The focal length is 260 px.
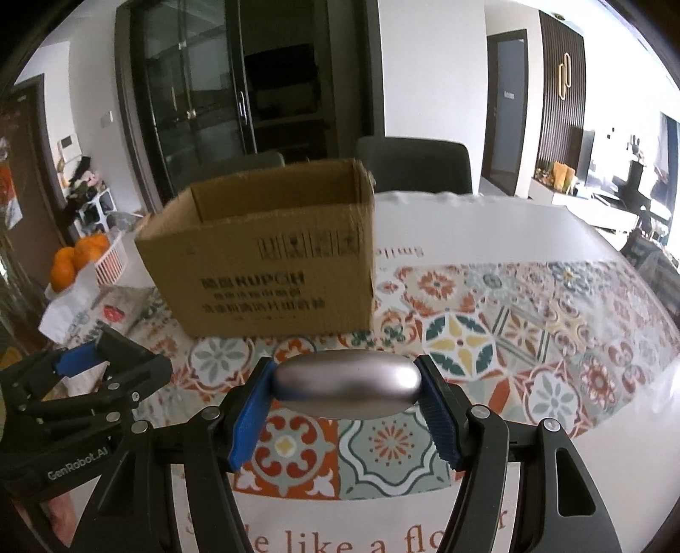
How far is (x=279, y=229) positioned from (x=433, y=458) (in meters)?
0.227

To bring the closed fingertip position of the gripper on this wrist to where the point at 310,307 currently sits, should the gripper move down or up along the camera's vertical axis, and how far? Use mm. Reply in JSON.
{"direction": "up", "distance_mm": 22}

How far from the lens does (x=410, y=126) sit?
1.147 meters

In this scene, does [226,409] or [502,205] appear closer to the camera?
[226,409]

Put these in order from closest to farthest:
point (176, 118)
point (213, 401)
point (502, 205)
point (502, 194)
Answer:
point (213, 401), point (502, 205), point (176, 118), point (502, 194)

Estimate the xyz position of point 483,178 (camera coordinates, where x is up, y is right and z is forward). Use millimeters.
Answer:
(1549, 1897, 2942)

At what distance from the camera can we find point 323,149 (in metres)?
1.546

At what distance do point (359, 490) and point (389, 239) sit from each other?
0.370 meters

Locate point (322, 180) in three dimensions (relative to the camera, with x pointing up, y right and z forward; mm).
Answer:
(140, -27, 305)

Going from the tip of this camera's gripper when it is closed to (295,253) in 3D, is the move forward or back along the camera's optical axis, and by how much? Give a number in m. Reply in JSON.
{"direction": "forward", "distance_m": 0.080}

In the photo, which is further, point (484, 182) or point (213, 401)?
point (484, 182)

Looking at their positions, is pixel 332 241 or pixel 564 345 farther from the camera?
pixel 564 345

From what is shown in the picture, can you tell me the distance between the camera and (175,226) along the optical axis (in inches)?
10.51

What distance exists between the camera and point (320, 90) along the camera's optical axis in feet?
4.107

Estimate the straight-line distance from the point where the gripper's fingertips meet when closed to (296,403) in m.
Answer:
0.040

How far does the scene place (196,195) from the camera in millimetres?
303

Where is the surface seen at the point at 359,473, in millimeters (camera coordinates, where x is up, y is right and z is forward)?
(-147, 13, 178)

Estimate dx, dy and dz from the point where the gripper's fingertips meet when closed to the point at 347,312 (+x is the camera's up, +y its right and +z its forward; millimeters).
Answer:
(17, 3, 133)

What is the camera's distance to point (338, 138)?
1.397 meters

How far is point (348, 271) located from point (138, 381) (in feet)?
0.591

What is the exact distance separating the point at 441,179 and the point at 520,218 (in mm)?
297

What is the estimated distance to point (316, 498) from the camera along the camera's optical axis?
0.162m

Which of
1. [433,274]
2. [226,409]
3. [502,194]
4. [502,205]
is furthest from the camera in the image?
[502,194]

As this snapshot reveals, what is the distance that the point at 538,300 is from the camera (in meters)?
0.302

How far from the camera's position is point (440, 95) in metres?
1.015

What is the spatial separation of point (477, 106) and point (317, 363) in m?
1.590

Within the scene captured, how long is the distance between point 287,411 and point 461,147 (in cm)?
82.7
